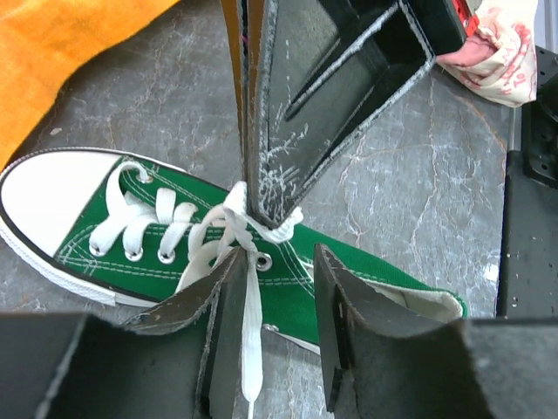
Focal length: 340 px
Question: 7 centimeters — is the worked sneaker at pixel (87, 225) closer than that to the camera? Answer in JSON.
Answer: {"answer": false}

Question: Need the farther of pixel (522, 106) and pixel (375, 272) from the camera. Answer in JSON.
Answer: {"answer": "pixel (522, 106)"}

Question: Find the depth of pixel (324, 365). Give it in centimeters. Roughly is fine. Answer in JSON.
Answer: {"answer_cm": 11}

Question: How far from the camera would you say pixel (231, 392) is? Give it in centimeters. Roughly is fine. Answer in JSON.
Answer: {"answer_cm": 10}

